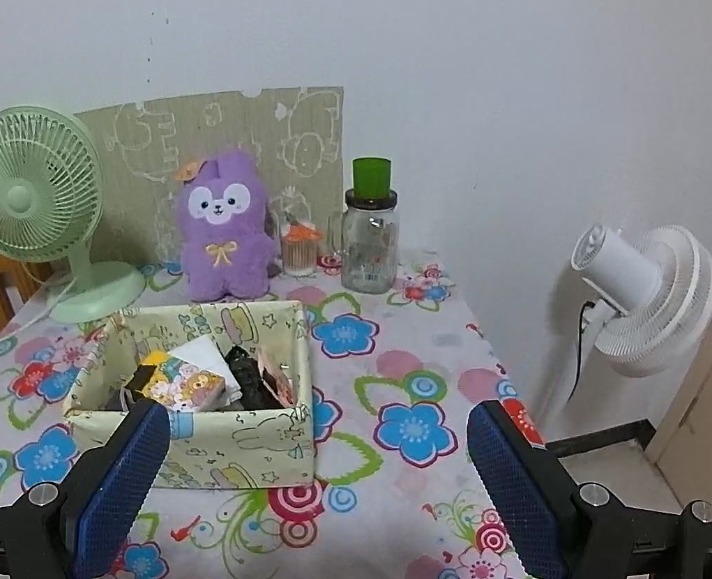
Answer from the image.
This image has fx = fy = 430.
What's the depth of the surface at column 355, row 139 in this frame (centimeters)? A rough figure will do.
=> 65
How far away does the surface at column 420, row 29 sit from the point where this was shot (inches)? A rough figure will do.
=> 23
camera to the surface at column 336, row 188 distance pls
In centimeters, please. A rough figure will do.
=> 68
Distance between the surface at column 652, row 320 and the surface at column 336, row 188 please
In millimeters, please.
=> 577
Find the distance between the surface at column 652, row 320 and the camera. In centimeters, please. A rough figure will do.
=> 59
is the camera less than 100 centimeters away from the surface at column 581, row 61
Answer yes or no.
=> yes
